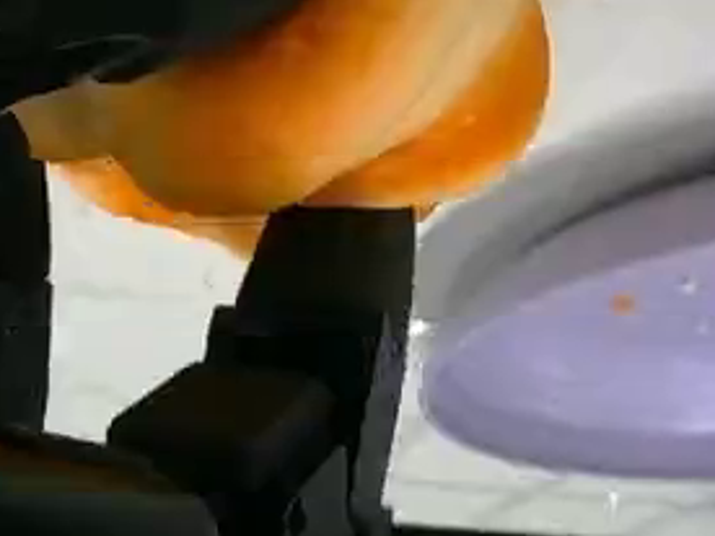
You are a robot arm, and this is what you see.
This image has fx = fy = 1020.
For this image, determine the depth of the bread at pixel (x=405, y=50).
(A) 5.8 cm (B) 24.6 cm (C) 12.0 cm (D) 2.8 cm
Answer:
(C)
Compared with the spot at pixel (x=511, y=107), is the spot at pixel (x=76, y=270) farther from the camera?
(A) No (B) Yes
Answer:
(B)
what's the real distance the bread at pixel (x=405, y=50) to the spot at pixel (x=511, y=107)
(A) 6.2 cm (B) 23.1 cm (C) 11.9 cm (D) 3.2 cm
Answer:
(D)
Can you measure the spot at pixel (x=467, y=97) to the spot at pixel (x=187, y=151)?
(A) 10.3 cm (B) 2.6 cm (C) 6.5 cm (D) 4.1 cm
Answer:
(D)
